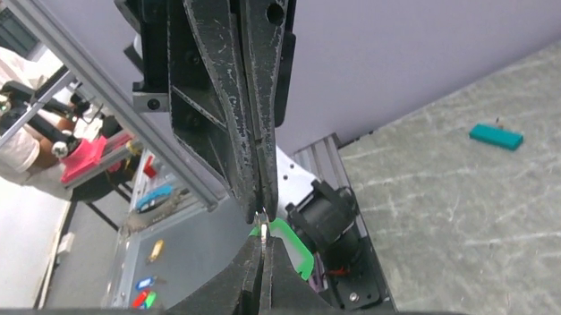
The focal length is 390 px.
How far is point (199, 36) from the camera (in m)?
0.145
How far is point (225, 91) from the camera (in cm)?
14.3
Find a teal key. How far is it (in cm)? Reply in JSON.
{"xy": [496, 136], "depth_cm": 60.3}
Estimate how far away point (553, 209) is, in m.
0.501
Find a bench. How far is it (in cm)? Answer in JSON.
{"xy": [519, 252], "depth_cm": 48.8}
